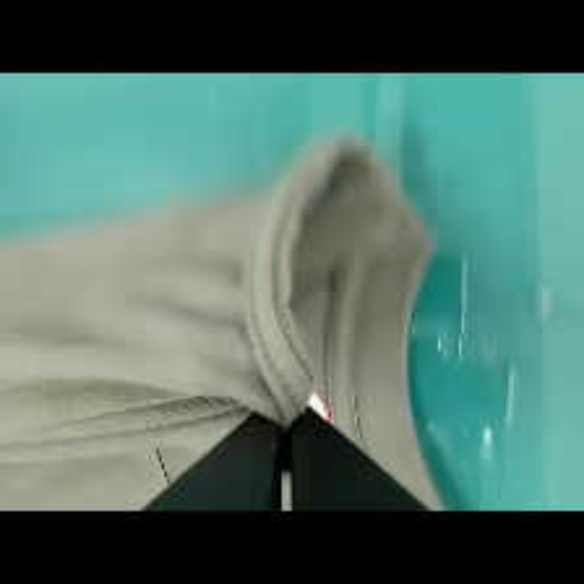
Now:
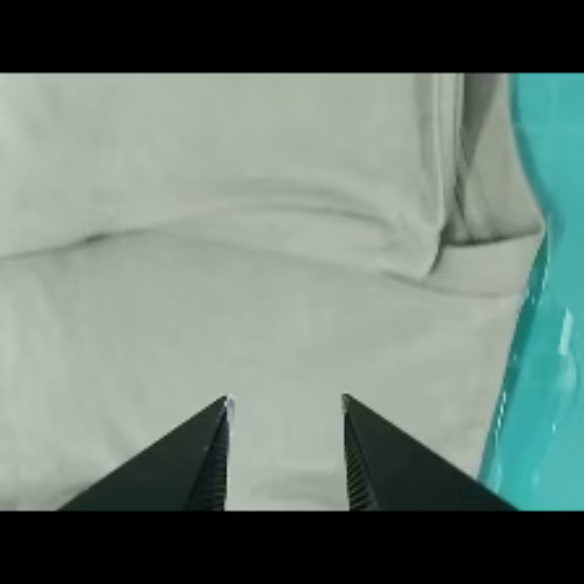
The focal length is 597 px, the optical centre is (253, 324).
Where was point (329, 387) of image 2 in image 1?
out of view
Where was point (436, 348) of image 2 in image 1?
out of view
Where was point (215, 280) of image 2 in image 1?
out of view
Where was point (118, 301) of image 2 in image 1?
out of view
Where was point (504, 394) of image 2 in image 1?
out of view
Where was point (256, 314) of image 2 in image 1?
out of view
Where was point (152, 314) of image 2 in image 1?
out of view
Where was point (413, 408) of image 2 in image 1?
out of view
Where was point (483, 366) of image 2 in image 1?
out of view
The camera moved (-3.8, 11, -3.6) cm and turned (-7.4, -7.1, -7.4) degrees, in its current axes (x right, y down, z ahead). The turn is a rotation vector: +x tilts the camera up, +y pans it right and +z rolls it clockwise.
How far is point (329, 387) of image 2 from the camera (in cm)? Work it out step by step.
Match in image 1: out of view, so can't triangulate
Depth ≈ 32.7 cm
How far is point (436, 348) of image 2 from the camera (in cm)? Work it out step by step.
Match in image 1: out of view, so can't triangulate
Depth ≈ 30.1 cm
